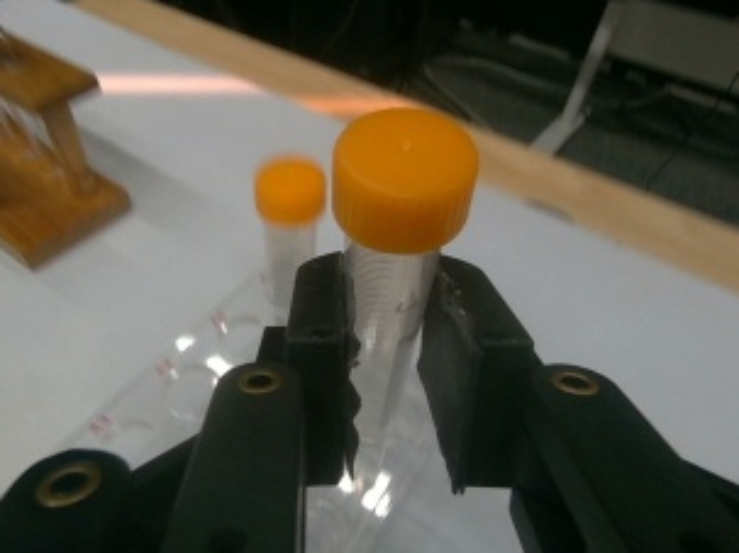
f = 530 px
[request] Which is at less depth: pixel (x=640, y=378) or the orange cap at (x=403, y=179)? Answer in a sentence.
[reply] Depth-wise, of pixel (x=640, y=378) and the orange cap at (x=403, y=179), the nearer is the orange cap at (x=403, y=179).
[request] Quick one: depth of pixel (x=632, y=342)? Answer in a sentence.
[reply] Pixel (x=632, y=342) appears at a camera distance of 28.1cm.
[request] Estimate the distance from the camera to pixel (x=642, y=88). Answer in a sentence.
[reply] Pixel (x=642, y=88) appears at a camera distance of 181.8cm.
[request] Need depth of pixel (x=67, y=76) from the camera. Answer in a sentence.
[reply] Pixel (x=67, y=76) is at a depth of 24.4cm.
